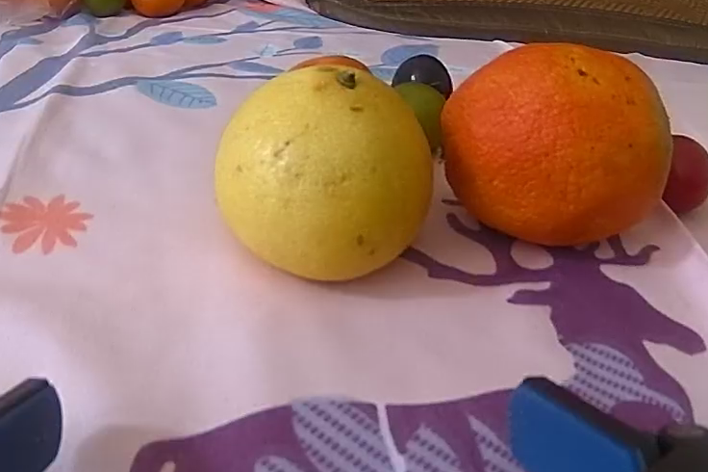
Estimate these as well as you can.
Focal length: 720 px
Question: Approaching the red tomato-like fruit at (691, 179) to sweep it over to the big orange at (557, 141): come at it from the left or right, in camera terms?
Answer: right

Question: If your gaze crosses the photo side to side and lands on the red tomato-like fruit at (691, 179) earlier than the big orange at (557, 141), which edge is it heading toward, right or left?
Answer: left

